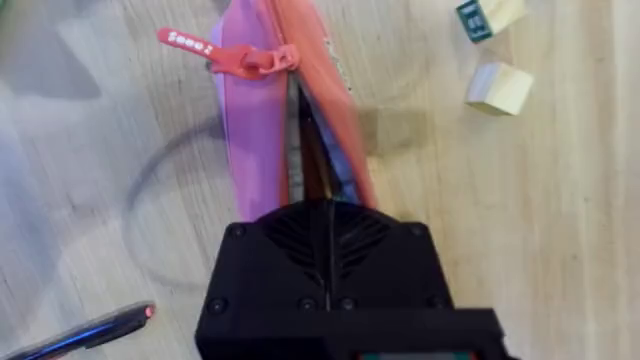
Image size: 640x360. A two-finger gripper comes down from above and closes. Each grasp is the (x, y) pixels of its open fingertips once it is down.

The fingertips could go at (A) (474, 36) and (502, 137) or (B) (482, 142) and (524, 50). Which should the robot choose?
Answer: B

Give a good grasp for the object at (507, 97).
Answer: [[446, 119], [531, 57]]

